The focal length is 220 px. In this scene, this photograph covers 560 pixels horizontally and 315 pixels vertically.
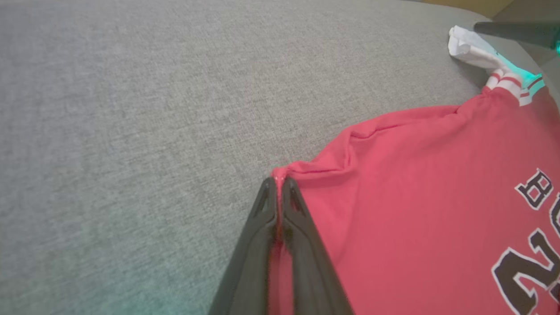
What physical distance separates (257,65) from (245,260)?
11.8 cm

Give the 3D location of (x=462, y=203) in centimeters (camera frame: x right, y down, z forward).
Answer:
(11.6, 2.9, 13.5)

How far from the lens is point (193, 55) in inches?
5.14

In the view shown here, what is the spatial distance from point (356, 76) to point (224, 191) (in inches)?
5.06

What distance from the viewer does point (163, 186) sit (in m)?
0.09

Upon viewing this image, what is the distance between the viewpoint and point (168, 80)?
118 mm

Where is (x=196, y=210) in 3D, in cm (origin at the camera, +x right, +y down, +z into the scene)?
(-3.6, 2.3, 9.3)

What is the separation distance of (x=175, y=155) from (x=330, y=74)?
0.12 metres

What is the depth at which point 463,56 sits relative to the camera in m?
0.22

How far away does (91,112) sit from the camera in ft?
0.32

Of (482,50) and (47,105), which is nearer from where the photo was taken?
(47,105)

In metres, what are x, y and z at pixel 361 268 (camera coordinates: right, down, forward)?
(0.038, 0.052, 0.098)

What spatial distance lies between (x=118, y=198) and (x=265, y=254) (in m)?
0.07

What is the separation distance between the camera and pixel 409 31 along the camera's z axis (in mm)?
230

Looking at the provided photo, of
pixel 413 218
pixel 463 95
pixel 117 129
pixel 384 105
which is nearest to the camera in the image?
pixel 117 129

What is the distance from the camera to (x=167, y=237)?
85 mm

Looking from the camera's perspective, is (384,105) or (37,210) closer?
(37,210)

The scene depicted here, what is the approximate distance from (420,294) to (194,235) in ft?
0.36

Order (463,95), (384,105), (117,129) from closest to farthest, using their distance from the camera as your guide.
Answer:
(117,129), (384,105), (463,95)

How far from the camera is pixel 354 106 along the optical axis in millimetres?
149

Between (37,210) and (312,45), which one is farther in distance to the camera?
(312,45)

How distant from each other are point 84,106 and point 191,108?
0.05 meters

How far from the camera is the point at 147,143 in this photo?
0.10 metres
